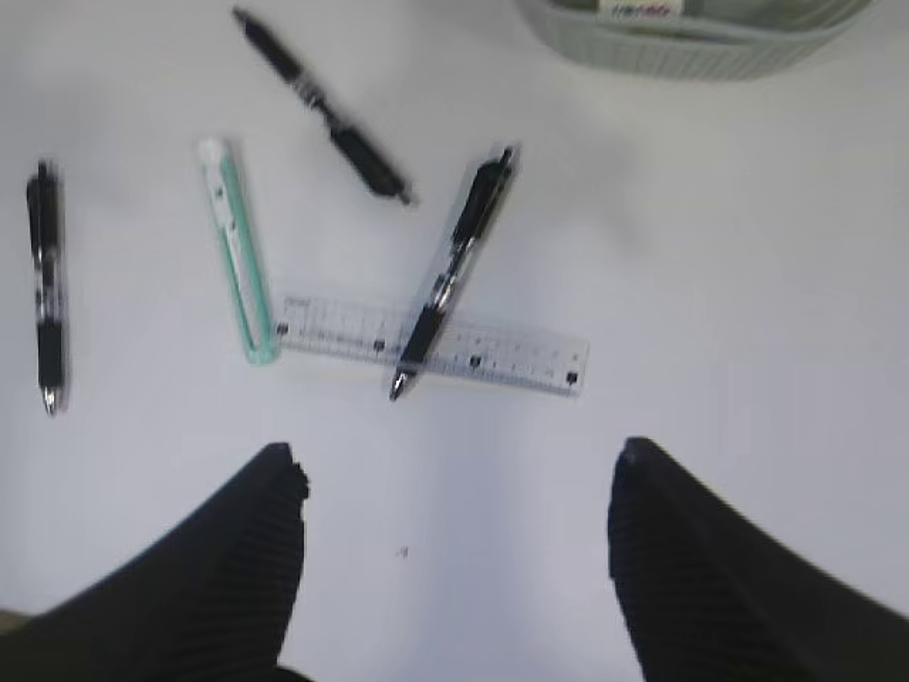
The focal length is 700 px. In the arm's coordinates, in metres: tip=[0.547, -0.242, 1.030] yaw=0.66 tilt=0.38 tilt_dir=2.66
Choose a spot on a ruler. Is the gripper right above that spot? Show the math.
Ruler: at (497, 344)
Where the gripper would land: (519, 327)
Gap right in the picture ≈ -0.012 m
Gap up in the picture ≈ -0.009 m
Picture right, in the arm's axes = (cos(yaw), sin(yaw)) = (cos(0.66), sin(0.66)) = (0.790, 0.613)
Picture up, in the arm's axes = (-sin(yaw), cos(yaw)) = (-0.613, 0.790)
Move = gap right · picture right + gap up · picture up = -0.012 · (0.790, 0.613) + (-0.009) · (-0.613, 0.790) = (-0.004, -0.014) m
New position = tip + move = (0.547, -0.242) + (-0.004, -0.014) = (0.543, -0.256) m
Length of the move = √((-0.004)² + (-0.014)²) = 0.015 m
Lined up (within 0.02 m)? 0.015 < 0.02, so yes
